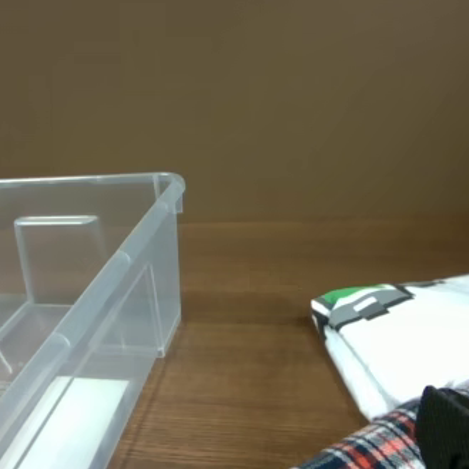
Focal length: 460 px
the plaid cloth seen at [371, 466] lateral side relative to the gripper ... Right
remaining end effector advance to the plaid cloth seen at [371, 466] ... 8.4 centimetres
